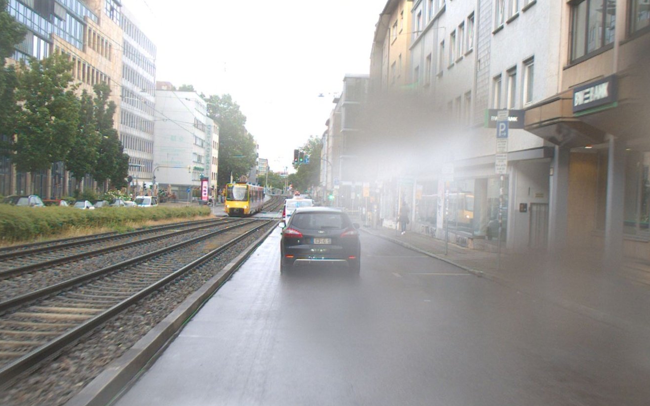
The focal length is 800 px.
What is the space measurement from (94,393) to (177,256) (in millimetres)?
17527

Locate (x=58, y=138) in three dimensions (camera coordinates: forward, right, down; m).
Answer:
(49.98, -16.65, -3.84)

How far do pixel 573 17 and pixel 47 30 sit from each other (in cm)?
5160

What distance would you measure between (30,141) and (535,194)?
34.6m

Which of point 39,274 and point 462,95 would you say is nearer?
point 39,274

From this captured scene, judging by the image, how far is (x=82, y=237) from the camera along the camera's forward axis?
28683 mm

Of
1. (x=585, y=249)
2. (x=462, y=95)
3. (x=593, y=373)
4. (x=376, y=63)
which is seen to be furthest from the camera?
(x=376, y=63)

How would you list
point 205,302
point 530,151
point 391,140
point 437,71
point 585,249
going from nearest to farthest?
1. point 205,302
2. point 585,249
3. point 530,151
4. point 437,71
5. point 391,140

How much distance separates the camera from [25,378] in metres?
6.82

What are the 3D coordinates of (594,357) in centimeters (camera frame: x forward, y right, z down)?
(837, 281, 154)

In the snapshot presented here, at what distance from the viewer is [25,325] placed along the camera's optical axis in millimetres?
10054

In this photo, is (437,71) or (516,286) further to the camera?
(437,71)

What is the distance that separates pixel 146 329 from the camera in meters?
9.25

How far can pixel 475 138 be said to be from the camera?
1140 inches

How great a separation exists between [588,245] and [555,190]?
156cm

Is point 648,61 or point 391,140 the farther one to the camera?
point 391,140

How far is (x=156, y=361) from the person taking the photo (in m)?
7.87

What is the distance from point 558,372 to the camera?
7507 millimetres

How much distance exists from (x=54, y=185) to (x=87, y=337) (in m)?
60.5

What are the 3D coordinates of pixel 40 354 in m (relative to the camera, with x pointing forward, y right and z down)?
(7.61, -2.71, 1.38)

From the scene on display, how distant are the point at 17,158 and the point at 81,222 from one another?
2050 cm

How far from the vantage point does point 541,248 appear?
24140 mm

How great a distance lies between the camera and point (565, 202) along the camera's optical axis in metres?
20.5
